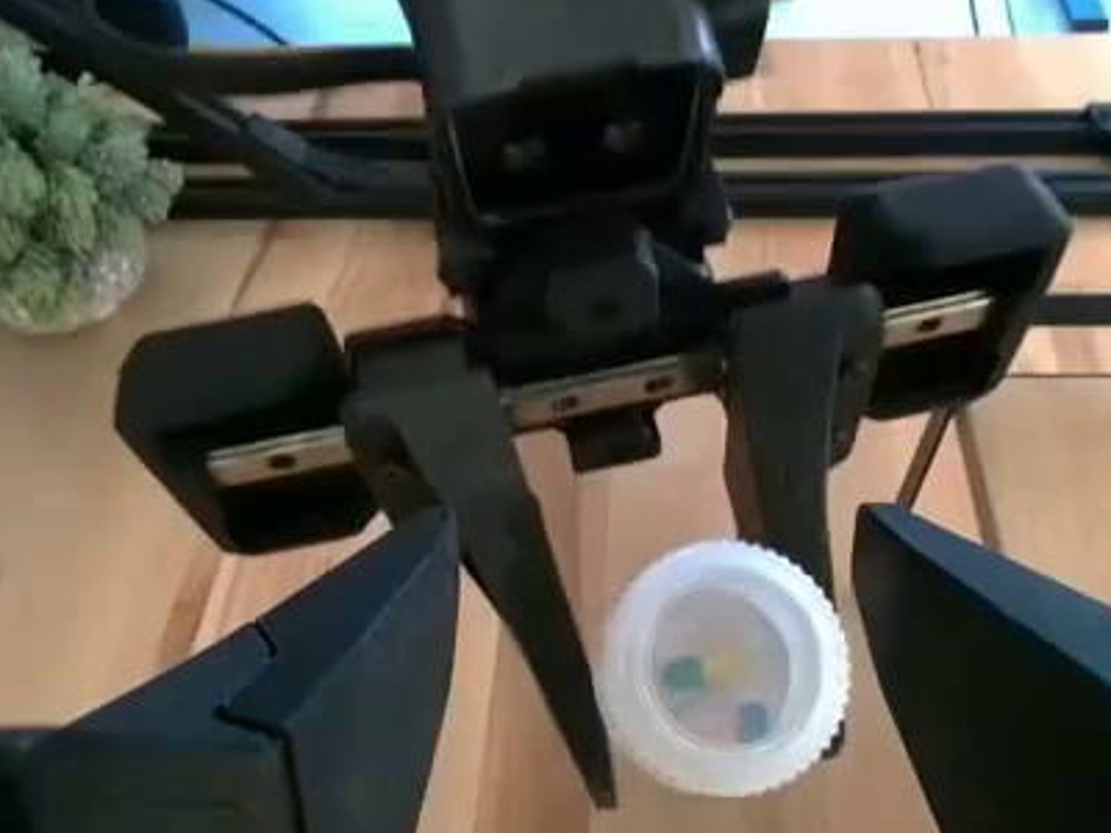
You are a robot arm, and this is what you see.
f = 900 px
- Does a 0.59 in opening suffice to grasp the white cap located at <723, 673> across its width?
- no
